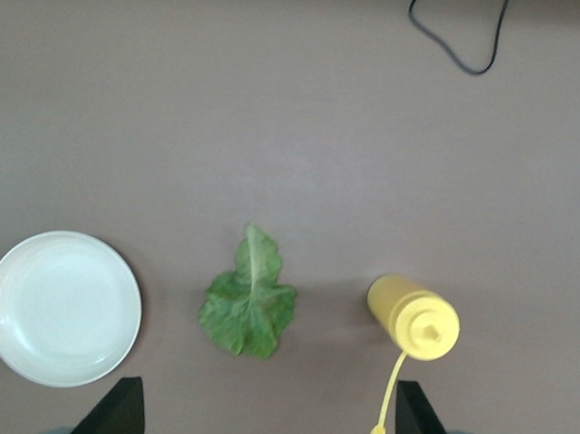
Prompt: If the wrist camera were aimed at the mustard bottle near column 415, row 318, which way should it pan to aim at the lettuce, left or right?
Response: Left.

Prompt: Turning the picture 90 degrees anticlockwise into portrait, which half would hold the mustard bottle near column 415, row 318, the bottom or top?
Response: Top.

